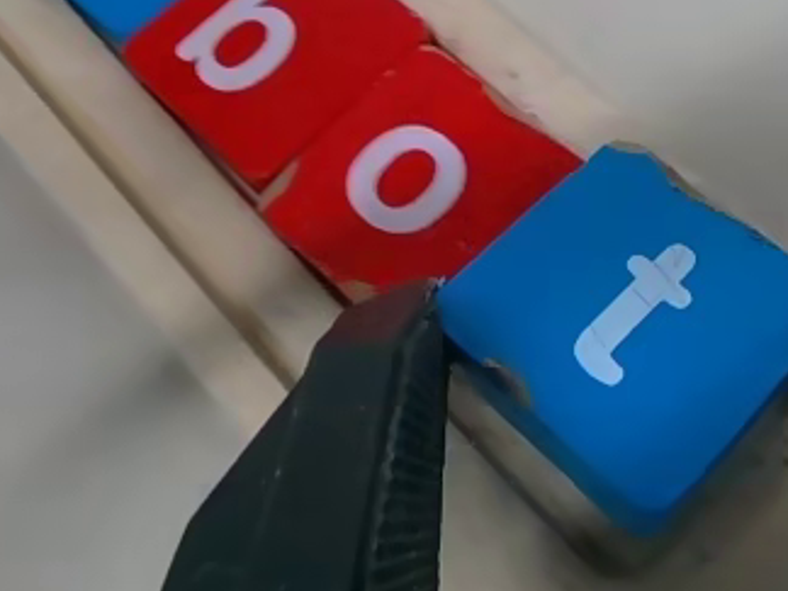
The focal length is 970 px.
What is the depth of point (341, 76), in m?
0.127
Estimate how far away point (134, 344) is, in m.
0.120
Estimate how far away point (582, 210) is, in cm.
10.3
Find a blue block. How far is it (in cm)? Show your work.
Position in the image: (633, 310)
Endpoints: (528, 215), (748, 428)
Size in the image = √((748 - 528)² + (428 - 215)²) = 306 px
Physical size ≈ 3.1 cm
Depth = focal length · physical size / size in the image = 970 · 3.1 / 306 = 9.8 cm
